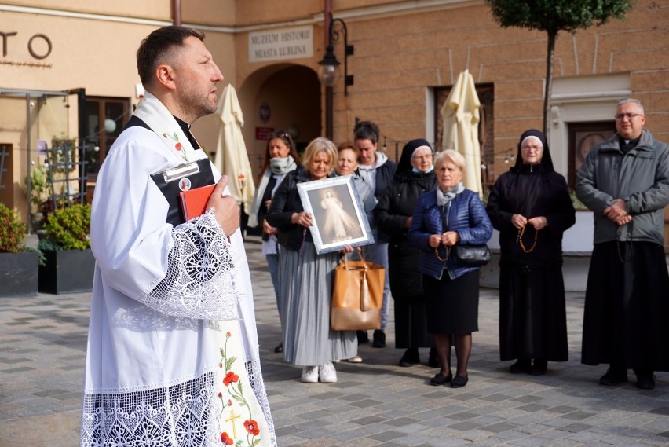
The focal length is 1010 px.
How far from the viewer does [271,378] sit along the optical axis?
739 centimetres

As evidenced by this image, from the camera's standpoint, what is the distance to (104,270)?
292 cm

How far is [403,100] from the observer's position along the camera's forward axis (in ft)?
70.4

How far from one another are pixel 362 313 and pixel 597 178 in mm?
1974

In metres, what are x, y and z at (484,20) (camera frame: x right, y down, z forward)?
(2.95, -4.01, 19.86)

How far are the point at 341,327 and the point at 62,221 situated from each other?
6108mm

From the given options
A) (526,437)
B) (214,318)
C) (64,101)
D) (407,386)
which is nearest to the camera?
(214,318)

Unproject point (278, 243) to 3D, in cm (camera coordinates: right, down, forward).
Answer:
(-45, 16, 812)

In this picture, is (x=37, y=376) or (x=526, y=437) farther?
(x=37, y=376)

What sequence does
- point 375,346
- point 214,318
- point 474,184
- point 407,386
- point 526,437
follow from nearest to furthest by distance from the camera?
point 214,318 < point 526,437 < point 407,386 < point 375,346 < point 474,184

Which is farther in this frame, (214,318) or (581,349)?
(581,349)

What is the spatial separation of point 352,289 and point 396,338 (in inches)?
36.1

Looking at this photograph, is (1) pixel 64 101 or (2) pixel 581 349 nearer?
(2) pixel 581 349

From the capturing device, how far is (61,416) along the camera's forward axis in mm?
5859

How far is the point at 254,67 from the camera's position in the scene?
24875 millimetres

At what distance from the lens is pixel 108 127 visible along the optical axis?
77.2 feet

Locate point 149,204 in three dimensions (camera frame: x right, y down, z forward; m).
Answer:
(-0.54, -0.05, 2.94)

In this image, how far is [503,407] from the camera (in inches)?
253

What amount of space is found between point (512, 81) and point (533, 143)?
12.2 meters

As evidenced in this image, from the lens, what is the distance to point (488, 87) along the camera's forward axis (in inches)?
789

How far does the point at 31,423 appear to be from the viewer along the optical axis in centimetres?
571

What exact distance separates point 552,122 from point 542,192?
11612mm

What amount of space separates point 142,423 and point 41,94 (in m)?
20.4
